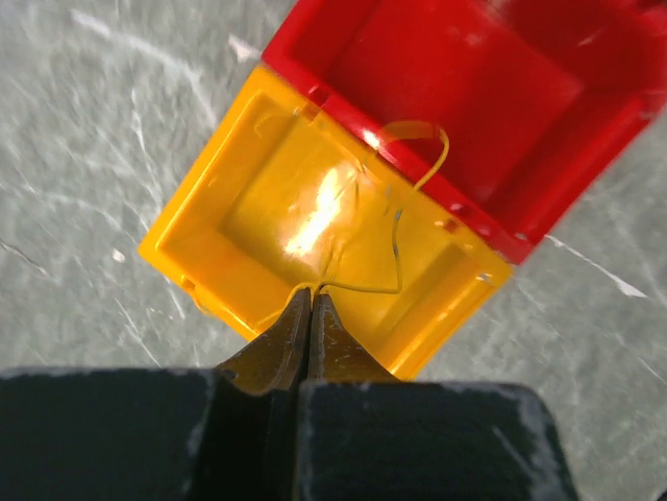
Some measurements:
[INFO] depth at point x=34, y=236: 12.5 inches
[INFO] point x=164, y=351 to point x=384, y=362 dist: 6.9 inches
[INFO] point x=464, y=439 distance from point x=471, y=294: 8.7 inches
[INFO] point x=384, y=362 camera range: 10.4 inches
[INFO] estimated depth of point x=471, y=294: 9.4 inches
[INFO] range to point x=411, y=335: 10.0 inches
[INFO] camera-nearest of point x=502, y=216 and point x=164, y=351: point x=502, y=216
